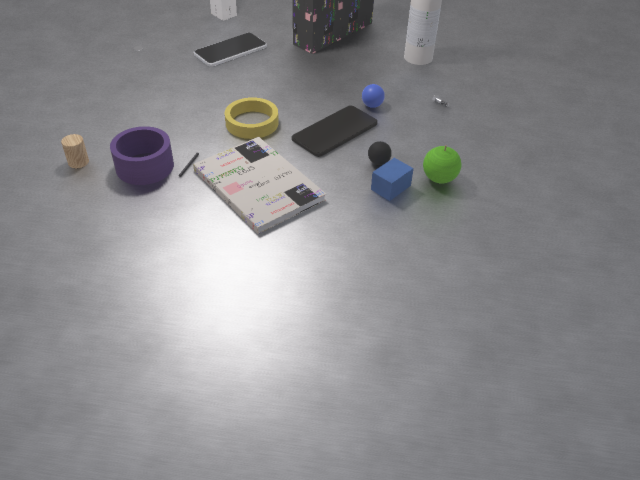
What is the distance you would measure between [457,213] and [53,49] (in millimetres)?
914

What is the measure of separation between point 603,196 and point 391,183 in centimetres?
35.1

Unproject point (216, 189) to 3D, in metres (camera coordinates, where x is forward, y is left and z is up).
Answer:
(1.031, 0.164, 0.080)

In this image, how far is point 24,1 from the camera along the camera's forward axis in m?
1.513

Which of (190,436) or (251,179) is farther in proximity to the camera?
(251,179)

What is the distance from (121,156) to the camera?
1.022 metres

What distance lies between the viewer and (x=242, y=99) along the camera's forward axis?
1.190m

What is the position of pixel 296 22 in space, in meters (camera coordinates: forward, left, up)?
(1.348, 0.049, 0.451)

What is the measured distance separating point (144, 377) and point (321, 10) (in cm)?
85.1

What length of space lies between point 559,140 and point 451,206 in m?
0.286

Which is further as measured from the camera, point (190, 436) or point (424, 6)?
point (424, 6)

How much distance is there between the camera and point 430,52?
4.364 ft

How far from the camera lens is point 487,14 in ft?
4.973

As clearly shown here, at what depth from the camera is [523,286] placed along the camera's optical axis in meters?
0.908

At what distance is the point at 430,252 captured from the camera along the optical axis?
952 mm

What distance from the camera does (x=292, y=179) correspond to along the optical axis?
1.045 meters

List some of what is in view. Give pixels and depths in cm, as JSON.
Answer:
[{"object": "ball", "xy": [373, 95], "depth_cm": 119.2}, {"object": "phone", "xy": [334, 130], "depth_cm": 115.4}]

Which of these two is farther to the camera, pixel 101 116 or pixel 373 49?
pixel 373 49
